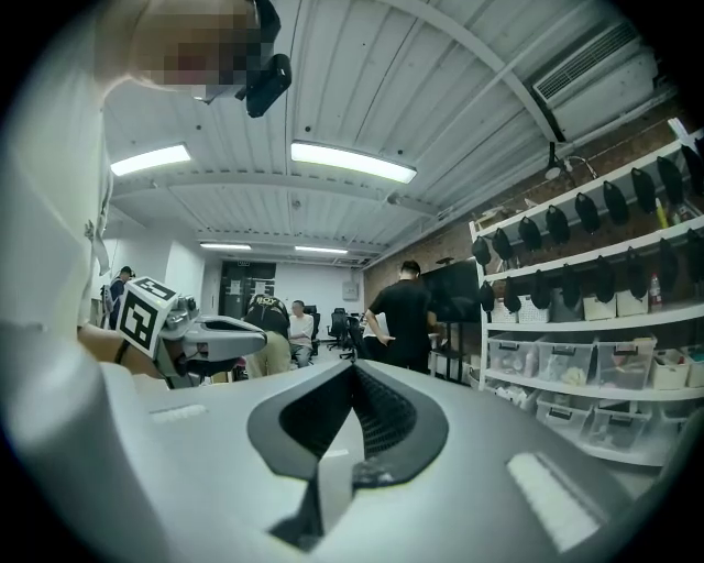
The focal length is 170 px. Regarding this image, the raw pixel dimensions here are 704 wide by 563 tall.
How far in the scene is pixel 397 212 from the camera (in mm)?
2817

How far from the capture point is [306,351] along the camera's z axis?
2168mm

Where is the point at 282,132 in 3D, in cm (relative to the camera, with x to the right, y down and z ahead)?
(-71.8, -143.5, 123.8)

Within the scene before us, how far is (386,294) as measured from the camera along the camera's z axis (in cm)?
143.7

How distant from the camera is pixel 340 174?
74.89 inches

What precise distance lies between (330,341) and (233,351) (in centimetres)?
504.8

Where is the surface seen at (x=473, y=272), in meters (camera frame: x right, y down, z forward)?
(1.231, -0.061, 1.509)

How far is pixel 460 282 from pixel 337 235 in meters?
2.876

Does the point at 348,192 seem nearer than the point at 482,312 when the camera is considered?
No

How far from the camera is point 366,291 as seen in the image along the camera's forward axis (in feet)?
18.206

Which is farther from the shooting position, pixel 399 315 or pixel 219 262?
pixel 219 262

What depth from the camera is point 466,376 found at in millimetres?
1811

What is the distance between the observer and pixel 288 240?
11.937 ft

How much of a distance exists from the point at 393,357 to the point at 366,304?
372.1 centimetres

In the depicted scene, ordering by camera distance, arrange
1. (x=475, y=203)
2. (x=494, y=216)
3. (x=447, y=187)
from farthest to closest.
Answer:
1. (x=447, y=187)
2. (x=475, y=203)
3. (x=494, y=216)

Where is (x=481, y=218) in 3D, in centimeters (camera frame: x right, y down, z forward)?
(115.9, -55.0, 125.8)

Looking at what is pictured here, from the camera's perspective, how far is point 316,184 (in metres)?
1.930

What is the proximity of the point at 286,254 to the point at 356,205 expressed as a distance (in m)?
2.548

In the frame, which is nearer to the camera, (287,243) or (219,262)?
(287,243)

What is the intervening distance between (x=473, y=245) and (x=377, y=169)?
44.12 inches

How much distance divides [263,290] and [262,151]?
399.8cm

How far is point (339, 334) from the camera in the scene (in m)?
4.389

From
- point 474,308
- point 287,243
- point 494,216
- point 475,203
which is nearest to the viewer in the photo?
point 494,216
